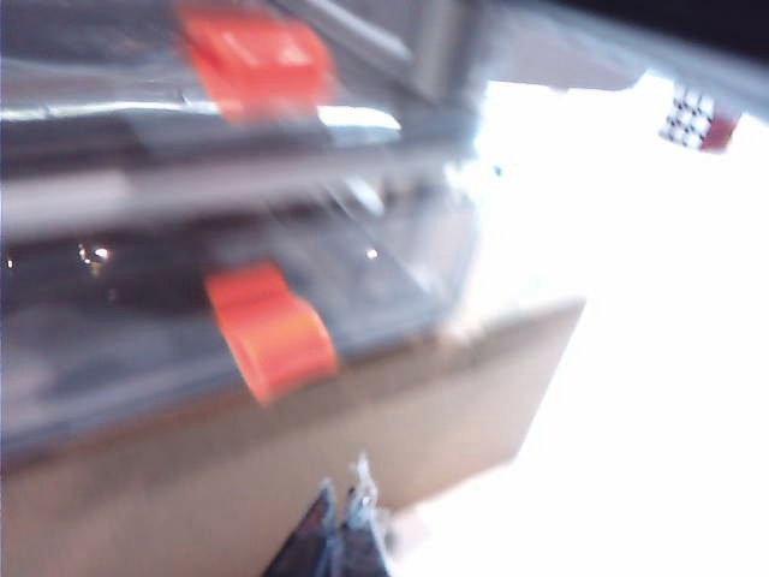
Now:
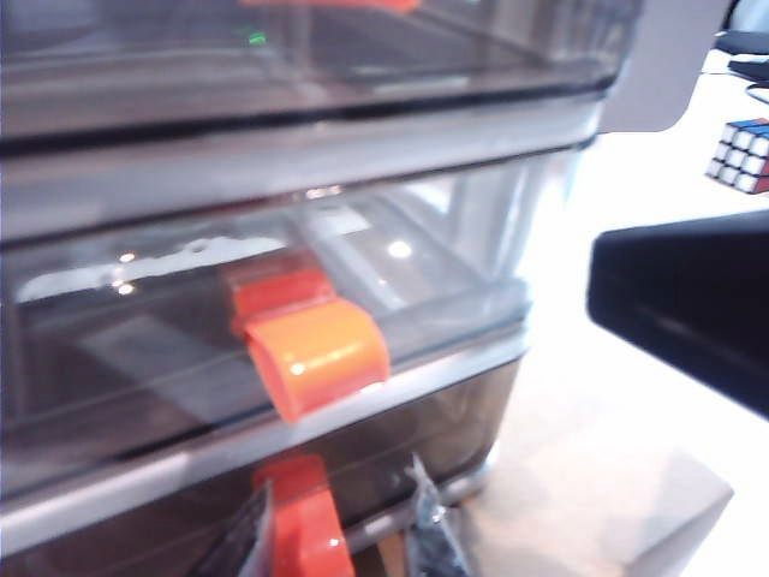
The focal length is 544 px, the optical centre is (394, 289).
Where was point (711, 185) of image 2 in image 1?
[664, 142]
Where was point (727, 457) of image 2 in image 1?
[635, 346]
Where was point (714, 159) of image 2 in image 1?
[667, 118]
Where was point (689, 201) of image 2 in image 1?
[637, 154]
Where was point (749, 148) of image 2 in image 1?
[697, 108]
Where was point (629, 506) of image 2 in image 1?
[507, 301]
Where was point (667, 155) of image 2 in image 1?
[624, 117]
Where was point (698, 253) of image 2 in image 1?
out of view
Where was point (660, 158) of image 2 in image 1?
[617, 119]
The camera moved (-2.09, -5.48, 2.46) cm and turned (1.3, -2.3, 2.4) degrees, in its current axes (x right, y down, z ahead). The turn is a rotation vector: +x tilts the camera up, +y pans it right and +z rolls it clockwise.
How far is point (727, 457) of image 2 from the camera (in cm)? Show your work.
Same point in image 1: (635, 346)
Lens distortion: small
Corrected for the turn = (635, 346) rotated by (-1.3, 2.3, -2.4) degrees = (665, 349)
Shift in y = 349 - 457 = -108 px
Pixels from centre = 349 - 289 = 60 px
Depth = (focal length × move down - pixels from centre × move ahead) / shift = (544 × (-5.48) - 60 × 2.46) / (-108) = (-2981.12 - 147.6) / (-108) = -3128.72 / (-108) = 29.0 cm
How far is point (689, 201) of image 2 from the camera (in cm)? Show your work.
Same point in image 1: (637, 154)
Lens distortion: small
Corrected for the turn = (637, 154) rotated by (-1.3, 2.3, -2.4) degrees = (656, 154)
Shift in y = 154 - 201 = -47 px
Pixels from centre = 154 - 289 = -135 px
Depth = (focal length × move down - pixels from centre × move ahead) / shift = (544 × (-5.48) - (-135) × 2.46) / (-47) = (-2981.12 - (-332.1)) / (-47) = -2649.02 / (-47) = 56.4 cm
